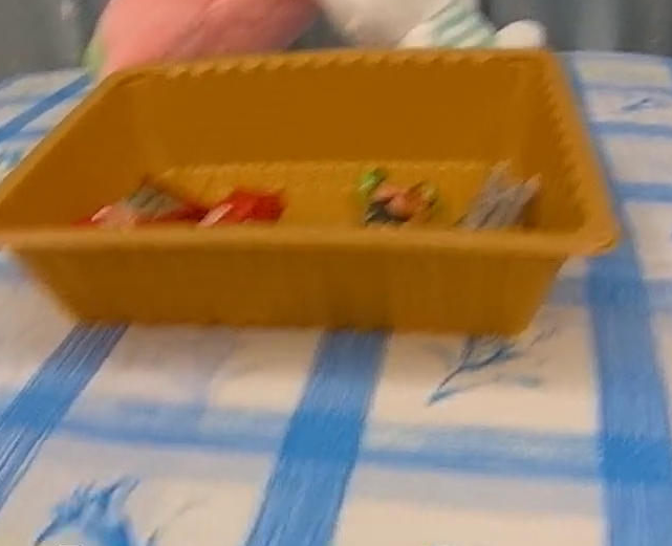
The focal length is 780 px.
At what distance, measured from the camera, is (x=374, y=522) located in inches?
9.41

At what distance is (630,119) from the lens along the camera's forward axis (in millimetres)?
536

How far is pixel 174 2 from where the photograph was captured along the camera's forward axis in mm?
540

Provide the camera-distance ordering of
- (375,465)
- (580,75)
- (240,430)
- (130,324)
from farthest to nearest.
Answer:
(580,75) > (130,324) > (240,430) > (375,465)

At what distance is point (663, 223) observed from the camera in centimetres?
39.5

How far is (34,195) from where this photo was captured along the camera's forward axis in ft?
1.161

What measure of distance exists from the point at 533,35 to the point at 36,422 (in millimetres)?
430

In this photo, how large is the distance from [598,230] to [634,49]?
0.545m

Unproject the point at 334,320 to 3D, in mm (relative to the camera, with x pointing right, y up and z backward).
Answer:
(0, -19, -325)

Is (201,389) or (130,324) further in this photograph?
(130,324)

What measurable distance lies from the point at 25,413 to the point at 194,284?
8.8cm

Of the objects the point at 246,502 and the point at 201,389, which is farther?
the point at 201,389

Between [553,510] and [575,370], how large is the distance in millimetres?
77

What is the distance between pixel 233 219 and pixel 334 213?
0.229ft

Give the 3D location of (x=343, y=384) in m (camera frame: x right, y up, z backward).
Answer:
(0.003, -0.043, -0.301)

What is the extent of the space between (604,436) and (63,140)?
294 millimetres

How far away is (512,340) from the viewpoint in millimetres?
319

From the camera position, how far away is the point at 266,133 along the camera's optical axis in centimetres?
46.3

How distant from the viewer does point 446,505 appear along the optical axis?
24.3 centimetres

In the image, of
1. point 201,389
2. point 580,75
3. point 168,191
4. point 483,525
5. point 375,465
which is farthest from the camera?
point 580,75

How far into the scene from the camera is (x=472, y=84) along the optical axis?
43.4cm

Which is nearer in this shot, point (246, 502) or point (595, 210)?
point (246, 502)

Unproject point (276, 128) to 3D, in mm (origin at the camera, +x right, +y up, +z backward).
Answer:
(-34, 86, -461)
